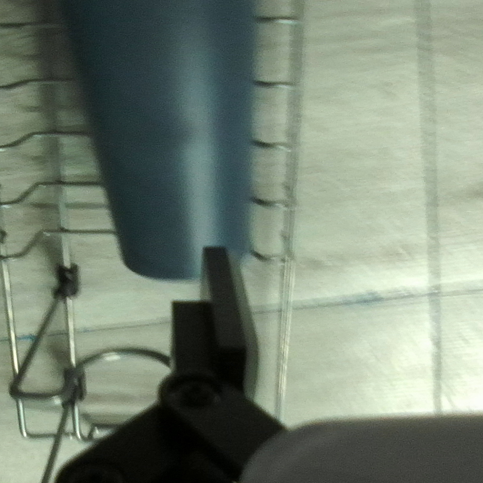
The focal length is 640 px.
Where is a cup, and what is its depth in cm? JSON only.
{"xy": [169, 112], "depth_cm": 24.8}
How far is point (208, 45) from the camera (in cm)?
23.7
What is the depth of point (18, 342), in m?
0.384
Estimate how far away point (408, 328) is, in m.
0.366
